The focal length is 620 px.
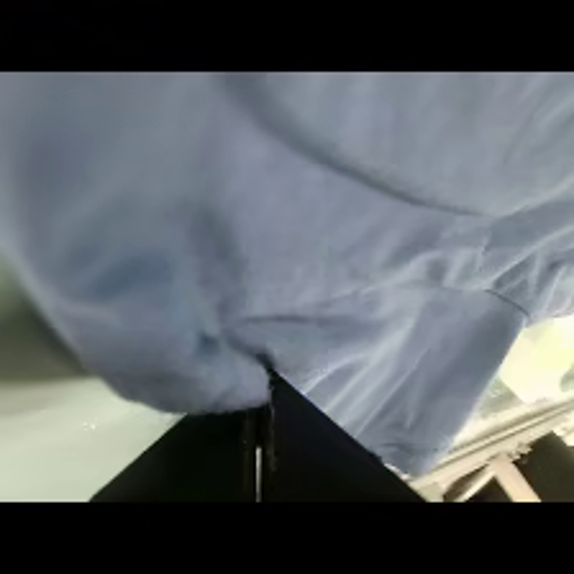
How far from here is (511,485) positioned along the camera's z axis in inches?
23.95

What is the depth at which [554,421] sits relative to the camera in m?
0.57

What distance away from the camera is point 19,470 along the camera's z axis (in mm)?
150

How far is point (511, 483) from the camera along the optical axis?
1.998 ft

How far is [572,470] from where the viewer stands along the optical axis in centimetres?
58.7
